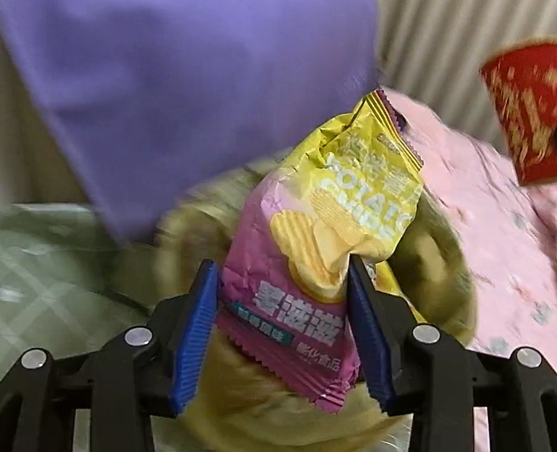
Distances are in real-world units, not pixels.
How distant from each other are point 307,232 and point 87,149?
199mm

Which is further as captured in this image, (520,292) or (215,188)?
(520,292)

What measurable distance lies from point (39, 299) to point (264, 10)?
322mm

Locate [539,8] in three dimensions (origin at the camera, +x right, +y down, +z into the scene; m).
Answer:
(1.331, -1.040, 1.184)

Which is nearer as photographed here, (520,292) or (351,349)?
(351,349)

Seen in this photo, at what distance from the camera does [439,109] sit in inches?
69.77

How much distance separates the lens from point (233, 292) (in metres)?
0.118

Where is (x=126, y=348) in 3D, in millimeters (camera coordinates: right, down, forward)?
(-35, 29, 75)

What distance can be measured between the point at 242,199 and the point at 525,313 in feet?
2.854

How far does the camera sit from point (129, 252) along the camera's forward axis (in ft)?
0.912

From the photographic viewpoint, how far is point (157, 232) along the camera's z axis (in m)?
0.286

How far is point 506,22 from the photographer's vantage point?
1319 mm

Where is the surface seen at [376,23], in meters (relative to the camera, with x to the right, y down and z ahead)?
(0.279, -0.560, 0.860)

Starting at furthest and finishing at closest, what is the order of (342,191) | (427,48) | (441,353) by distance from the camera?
(427,48)
(342,191)
(441,353)

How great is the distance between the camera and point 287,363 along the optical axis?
0.121 metres

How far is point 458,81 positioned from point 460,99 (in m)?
0.104

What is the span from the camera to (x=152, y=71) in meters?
0.236

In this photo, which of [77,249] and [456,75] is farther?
[456,75]

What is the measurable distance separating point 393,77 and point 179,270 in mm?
1882

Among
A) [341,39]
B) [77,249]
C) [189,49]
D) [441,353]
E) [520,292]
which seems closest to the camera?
[441,353]

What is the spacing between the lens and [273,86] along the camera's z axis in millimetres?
329

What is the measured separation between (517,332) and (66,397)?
0.922 metres

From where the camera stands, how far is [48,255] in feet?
0.848
